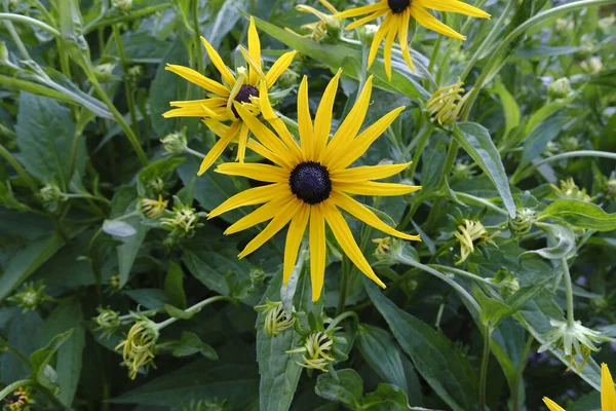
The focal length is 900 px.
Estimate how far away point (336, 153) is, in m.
0.278
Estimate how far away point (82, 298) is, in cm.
40.1
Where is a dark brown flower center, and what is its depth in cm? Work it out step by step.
Pixel: (310, 182)
Opposite edges: (296, 165), (325, 199)
Apparent size = √((325 − 296)² + (199 − 165)²) = 45 px
Actual size ≈ 1.4 cm
Distance from the camera = focal length × actual size ÷ apparent size = 900 × 1.4 ÷ 45 = 28.0 cm
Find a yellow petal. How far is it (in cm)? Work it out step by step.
Pixel: (317, 251)
Opposite edges: (317, 204), (317, 299)
Apparent size = 299 − 204 = 95 px
Actual size ≈ 2.9 cm
Distance from the camera = focal length × actual size ÷ apparent size = 900 × 2.9 ÷ 95 = 27.5 cm
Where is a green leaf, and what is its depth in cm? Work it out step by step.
Pixel: (341, 59)
Opposite edges: (255, 22), (427, 96)
Apparent size = √((427 − 255)² + (96 − 22)²) = 187 px
Actual size ≈ 6.7 cm
Distance from the camera = focal length × actual size ÷ apparent size = 900 × 6.7 ÷ 187 = 32.2 cm
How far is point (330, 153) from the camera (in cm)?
27.9
